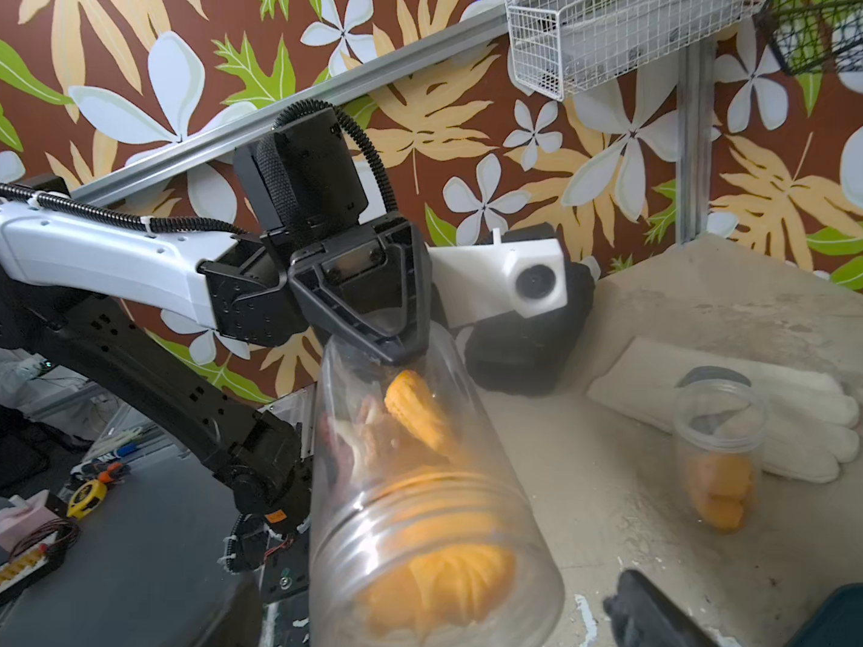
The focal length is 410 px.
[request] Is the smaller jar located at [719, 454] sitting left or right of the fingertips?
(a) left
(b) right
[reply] (b) right
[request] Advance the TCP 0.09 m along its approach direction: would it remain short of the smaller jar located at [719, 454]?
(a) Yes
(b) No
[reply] (a) Yes
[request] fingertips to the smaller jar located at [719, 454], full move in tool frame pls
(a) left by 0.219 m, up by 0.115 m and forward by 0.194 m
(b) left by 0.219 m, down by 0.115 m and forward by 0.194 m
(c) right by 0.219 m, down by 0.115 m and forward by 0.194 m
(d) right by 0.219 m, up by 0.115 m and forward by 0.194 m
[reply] (c) right by 0.219 m, down by 0.115 m and forward by 0.194 m
